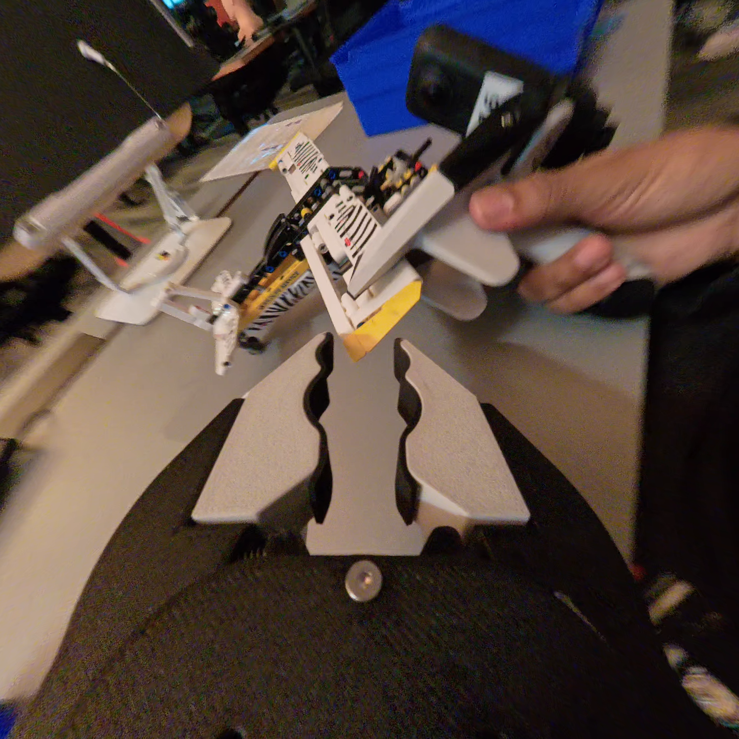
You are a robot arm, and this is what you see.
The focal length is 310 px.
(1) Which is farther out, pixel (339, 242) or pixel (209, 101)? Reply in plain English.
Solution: As for pixel (339, 242) and pixel (209, 101), the farther away is pixel (209, 101).
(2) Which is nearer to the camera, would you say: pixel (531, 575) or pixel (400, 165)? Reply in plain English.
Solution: Checking pixel (531, 575) against pixel (400, 165), the one with less depth is pixel (531, 575).
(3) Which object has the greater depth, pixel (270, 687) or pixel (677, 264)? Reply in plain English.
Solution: Of pixel (270, 687) and pixel (677, 264), the one farther from the camera is pixel (677, 264).
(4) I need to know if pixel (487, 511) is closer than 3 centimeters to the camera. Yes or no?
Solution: No.
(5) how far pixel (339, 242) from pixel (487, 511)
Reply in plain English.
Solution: Pixel (339, 242) and pixel (487, 511) are 16.8 centimeters apart.
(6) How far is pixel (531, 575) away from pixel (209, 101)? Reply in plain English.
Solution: From pixel (531, 575) to pixel (209, 101) it is 615.6 centimeters.
